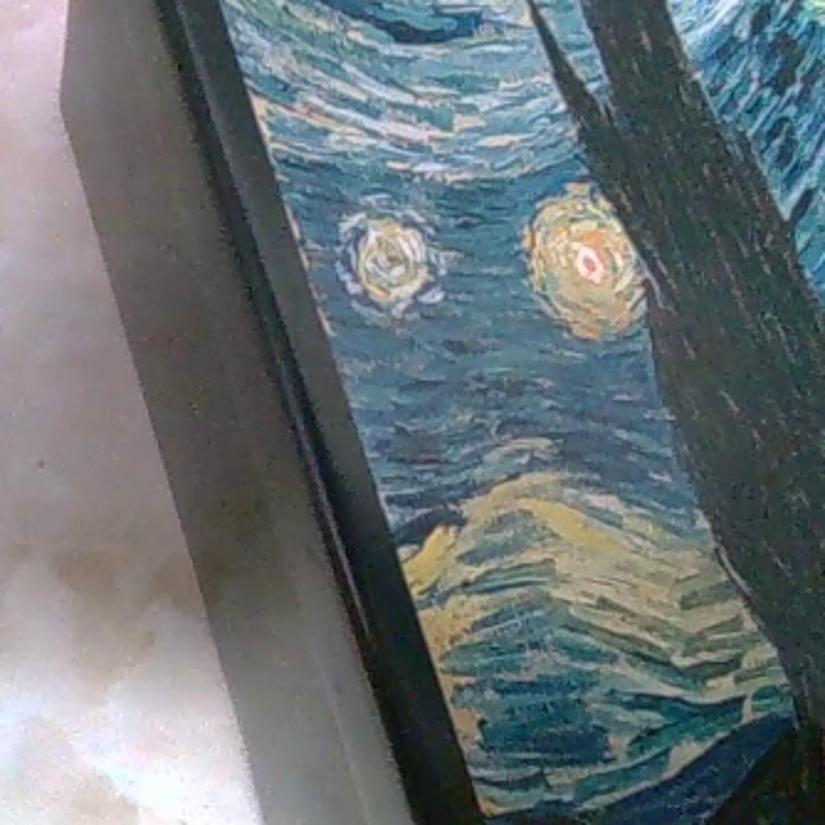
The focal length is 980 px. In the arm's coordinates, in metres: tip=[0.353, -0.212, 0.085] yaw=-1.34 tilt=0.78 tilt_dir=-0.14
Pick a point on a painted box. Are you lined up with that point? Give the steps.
Painted box: at (660, 114)
Spot straight below the gripper: (337, 713)
Gap right in the picture ≈ 0.032 m
Gap up in the picture ≈ 0.063 m
Picture right, in the arm's axes = (cos(yaw), sin(yaw)) = (cos(-1.34), sin(-1.34)) = (0.229, -0.973)
Picture up, in the arm's axes = (-sin(yaw), cos(yaw)) = (0.973, 0.229)
Move = gap right · picture right + gap up · picture up = 0.032 · (0.229, -0.973) + 0.063 · (0.973, 0.229) = (0.069, -0.017) m
New position = tip + move = (0.353, -0.212) + (0.069, -0.017) = (0.422, -0.229) m
Distance to move = √(0.069² + (-0.017)²) = 0.071 m
Lined up (within 0.02 m)? 0.071 ≥ 0.02, so no
